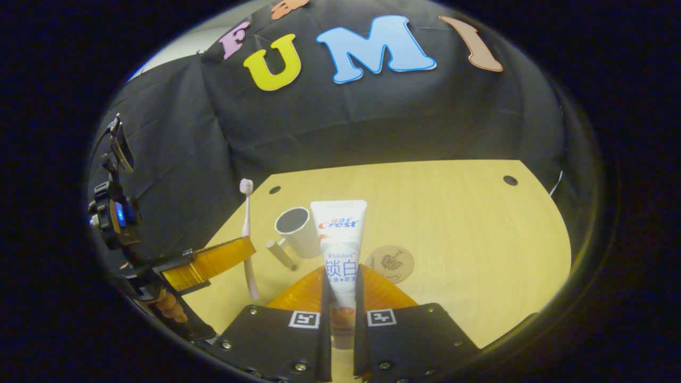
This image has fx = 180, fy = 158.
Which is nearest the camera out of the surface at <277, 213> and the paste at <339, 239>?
the paste at <339, 239>
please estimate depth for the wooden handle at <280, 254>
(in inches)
approx. 12.1 in
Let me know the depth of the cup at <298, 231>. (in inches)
approx. 12.3 in
